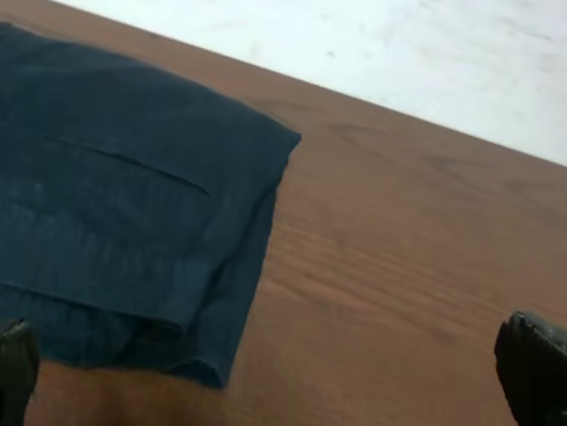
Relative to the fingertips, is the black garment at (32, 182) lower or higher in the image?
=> Higher.
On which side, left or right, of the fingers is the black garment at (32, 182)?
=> Left.
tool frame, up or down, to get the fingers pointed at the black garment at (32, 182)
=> Down.
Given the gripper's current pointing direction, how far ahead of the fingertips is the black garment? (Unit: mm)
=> 169 mm.
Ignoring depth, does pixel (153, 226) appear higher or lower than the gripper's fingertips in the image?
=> Higher.
